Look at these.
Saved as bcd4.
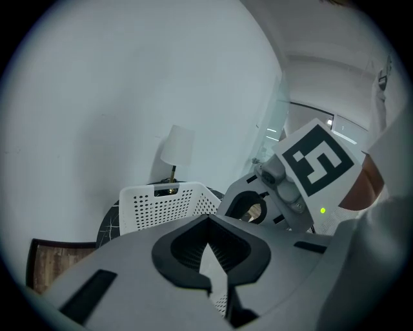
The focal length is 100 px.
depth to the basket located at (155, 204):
27 cm.
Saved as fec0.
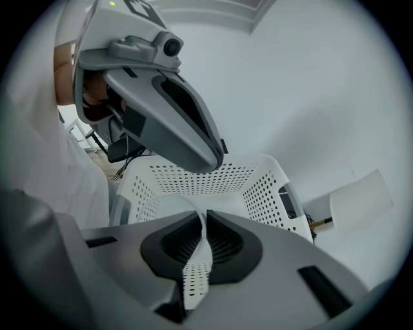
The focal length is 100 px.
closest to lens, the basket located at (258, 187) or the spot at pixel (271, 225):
The spot at pixel (271, 225).
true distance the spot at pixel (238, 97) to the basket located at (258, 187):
68 cm.
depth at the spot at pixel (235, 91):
61 cm.
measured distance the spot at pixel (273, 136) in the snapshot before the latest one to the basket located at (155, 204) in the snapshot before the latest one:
170 cm.
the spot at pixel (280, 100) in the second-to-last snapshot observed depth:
108 cm.
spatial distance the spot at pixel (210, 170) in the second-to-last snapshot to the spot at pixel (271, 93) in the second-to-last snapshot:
129 cm.
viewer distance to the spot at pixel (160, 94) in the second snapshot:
7 cm.
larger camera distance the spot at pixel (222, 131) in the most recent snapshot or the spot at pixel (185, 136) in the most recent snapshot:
The spot at pixel (222, 131) in the most recent snapshot.
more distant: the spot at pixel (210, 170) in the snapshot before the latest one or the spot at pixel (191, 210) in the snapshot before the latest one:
The spot at pixel (210, 170) in the snapshot before the latest one.
